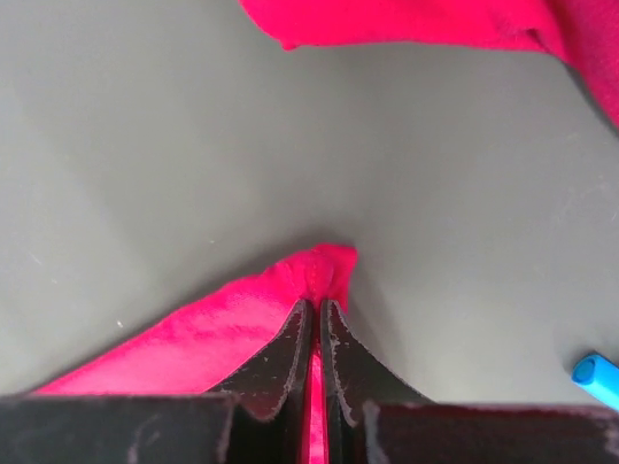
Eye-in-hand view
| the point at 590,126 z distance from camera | 13 centimetres |
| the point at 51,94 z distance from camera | 18 centimetres |
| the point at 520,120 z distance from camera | 13 centimetres |
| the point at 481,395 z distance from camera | 16 centimetres |
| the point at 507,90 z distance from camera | 13 centimetres |
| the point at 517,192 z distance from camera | 14 centimetres |
